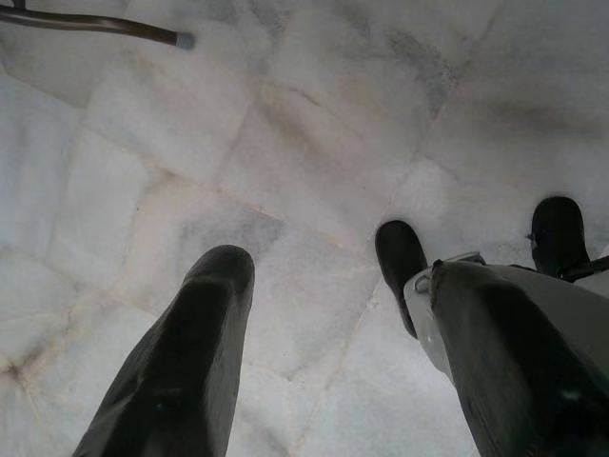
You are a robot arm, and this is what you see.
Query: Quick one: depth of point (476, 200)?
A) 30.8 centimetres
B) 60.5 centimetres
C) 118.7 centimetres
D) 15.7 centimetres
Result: B)
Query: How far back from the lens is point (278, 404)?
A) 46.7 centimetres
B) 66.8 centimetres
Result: B)
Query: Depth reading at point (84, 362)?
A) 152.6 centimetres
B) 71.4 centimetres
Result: B)
